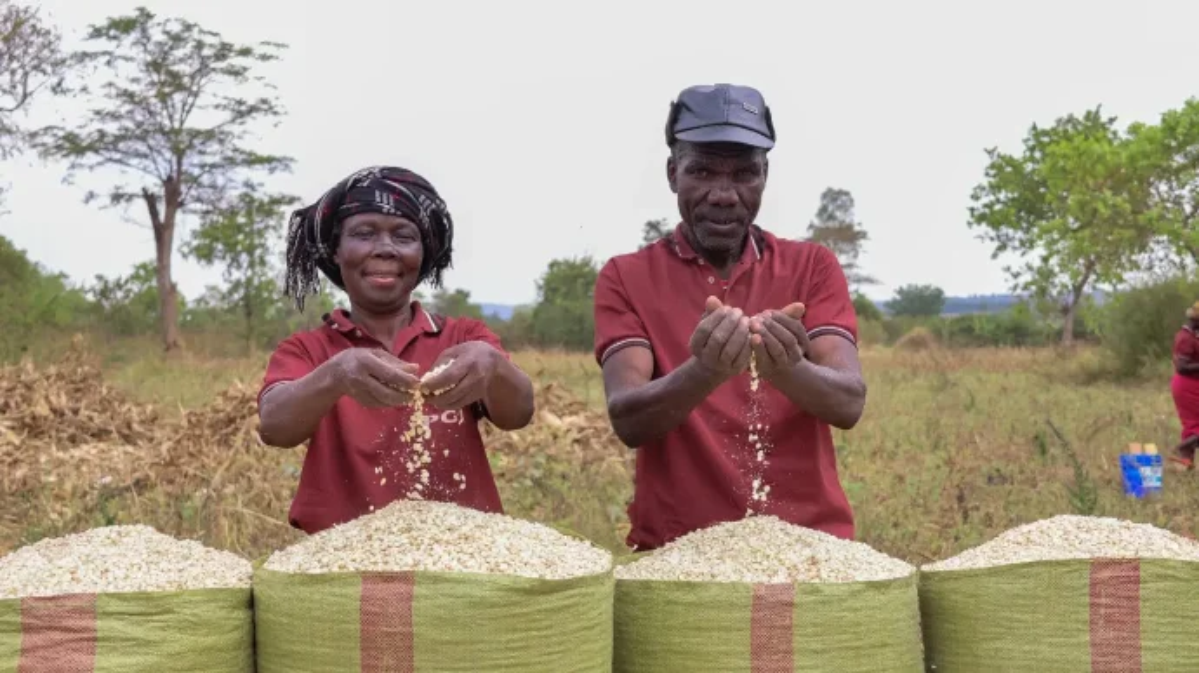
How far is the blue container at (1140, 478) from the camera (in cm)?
763.7
